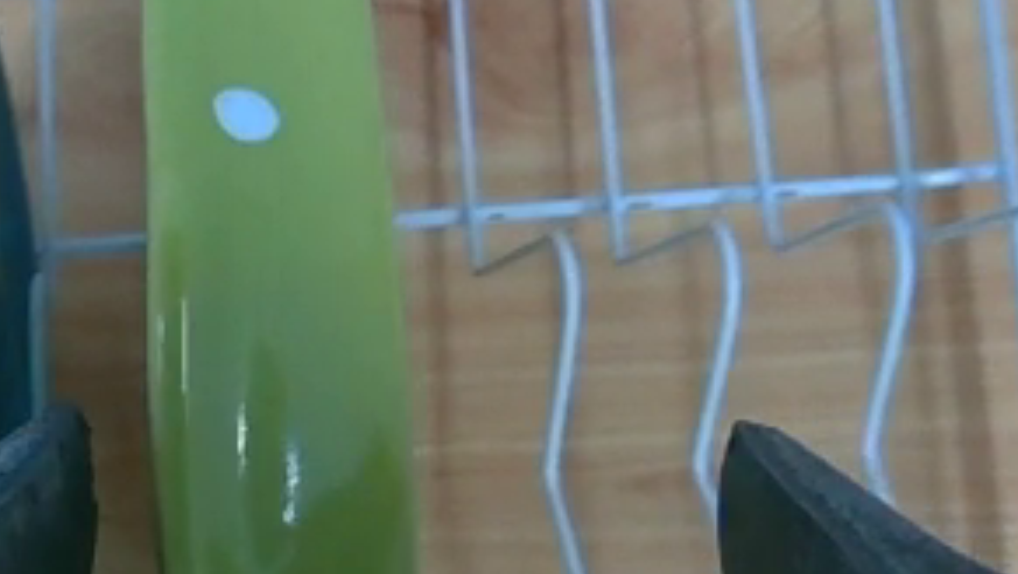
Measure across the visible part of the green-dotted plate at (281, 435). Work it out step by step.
Real size ≈ 2.5 cm
Edge pixels: (150, 452), (412, 438)
Size in the image = √((412 - 150)² + (452 - 438)²) = 262 px
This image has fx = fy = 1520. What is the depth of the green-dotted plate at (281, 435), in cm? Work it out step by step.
Distance = focal length · real size / size in the image = 1520 · 2.5 / 262 = 14.5 cm
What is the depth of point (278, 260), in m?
0.15
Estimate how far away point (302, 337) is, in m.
0.14
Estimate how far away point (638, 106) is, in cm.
34.1
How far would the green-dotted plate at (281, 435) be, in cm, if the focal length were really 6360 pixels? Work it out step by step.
Distance = focal length · real size / size in the image = 6360 · 2.5 / 262 = 60.7 cm
